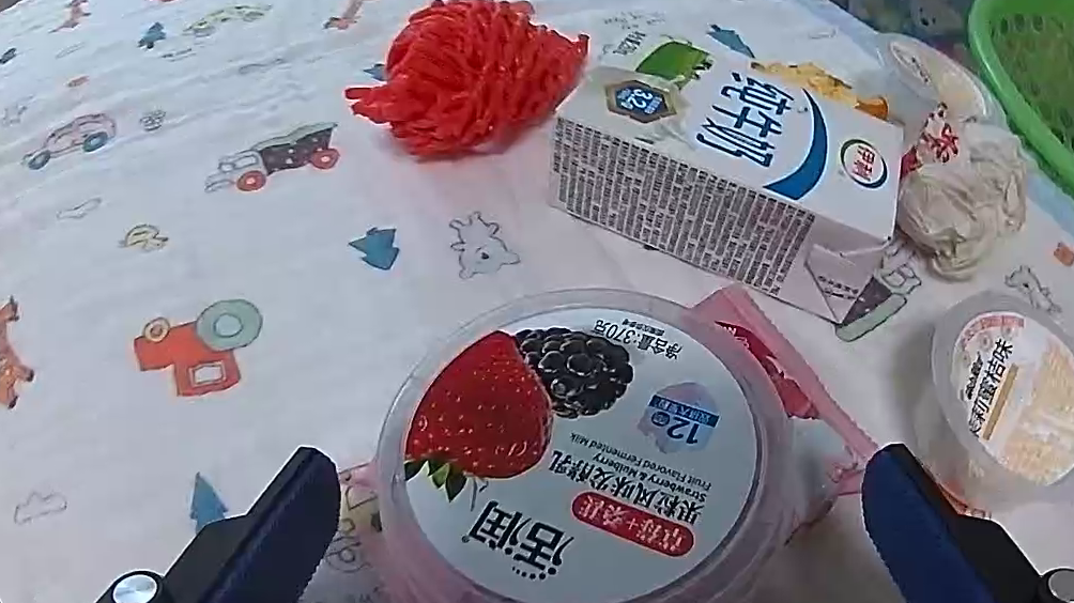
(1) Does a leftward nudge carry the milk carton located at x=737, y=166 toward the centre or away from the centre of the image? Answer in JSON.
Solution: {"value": "toward the centre"}
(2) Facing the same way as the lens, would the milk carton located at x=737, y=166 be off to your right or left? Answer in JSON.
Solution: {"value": "right"}
